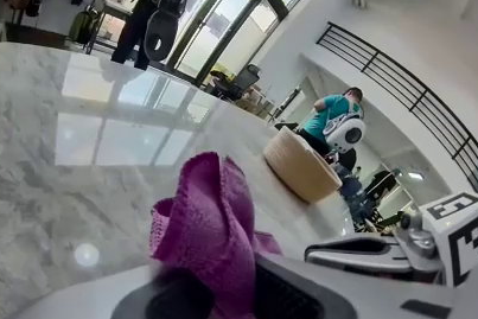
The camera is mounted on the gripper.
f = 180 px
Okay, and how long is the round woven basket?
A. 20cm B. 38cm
A.

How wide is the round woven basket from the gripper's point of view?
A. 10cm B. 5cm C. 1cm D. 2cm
A.

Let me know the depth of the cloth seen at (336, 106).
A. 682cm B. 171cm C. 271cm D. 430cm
B.

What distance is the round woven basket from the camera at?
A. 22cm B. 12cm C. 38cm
C.

